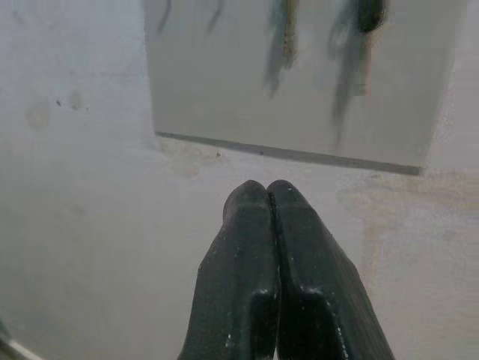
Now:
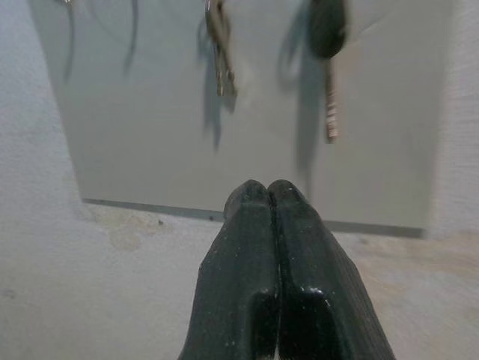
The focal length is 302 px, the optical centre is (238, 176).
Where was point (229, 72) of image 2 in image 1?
[292, 36]
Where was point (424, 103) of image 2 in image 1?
[434, 71]
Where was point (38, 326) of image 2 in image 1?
[98, 239]
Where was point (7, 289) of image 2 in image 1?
[76, 206]
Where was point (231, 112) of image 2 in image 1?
[289, 68]
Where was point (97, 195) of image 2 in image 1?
[168, 129]
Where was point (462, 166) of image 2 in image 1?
[456, 121]
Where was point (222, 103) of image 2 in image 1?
[283, 61]
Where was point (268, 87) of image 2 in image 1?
[320, 51]
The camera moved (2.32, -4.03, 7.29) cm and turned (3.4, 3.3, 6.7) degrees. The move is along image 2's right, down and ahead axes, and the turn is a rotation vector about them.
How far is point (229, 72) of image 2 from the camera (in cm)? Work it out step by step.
Same point in image 1: (292, 36)
Lens distortion: small
Without the rotation = (292, 36) rotated by (-3.4, -3.3, -6.7) degrees = (258, 54)
Parallax in x = 258 - 229 = 29 px
Pixels from centre = 258 - 238 = 20 px
Depth = (focal length * move right - pixels from centre * move ahead) / parallax = (302 * 2.32 - 20 * 7.29) / 29 = (700.64 - 145.8) / 29 = 554.84 / 29 = 19.1 cm
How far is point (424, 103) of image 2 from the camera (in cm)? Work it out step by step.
Same point in image 1: (434, 71)
Lens distortion: small
Without the rotation = (434, 71) rotated by (-3.4, -3.3, -6.7) degrees = (395, 74)
Parallax in x = 395 - 424 = -29 px
Pixels from centre = 395 - 238 = 157 px
Depth = (focal length * move right - pixels from centre * move ahead) / parallax = (302 * 2.32 - 157 * 7.29) / (-29) = (700.64 - 1144.53) / (-29) = -443.89 / (-29) = 15.3 cm
